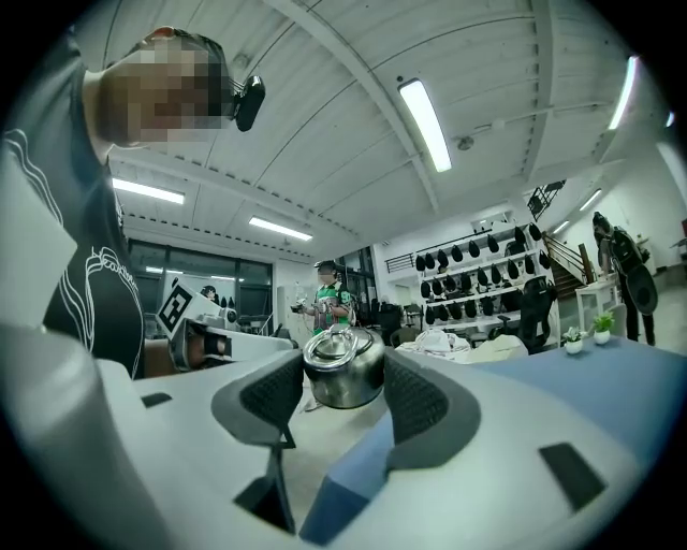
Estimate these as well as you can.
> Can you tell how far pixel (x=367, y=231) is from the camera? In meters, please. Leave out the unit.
3.807
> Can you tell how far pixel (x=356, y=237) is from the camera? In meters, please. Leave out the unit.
3.984
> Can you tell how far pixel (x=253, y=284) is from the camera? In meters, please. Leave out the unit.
3.875
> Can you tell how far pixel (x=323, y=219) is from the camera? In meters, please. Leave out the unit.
3.062
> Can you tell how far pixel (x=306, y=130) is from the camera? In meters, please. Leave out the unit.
1.357
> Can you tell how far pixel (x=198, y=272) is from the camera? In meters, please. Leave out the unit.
2.921
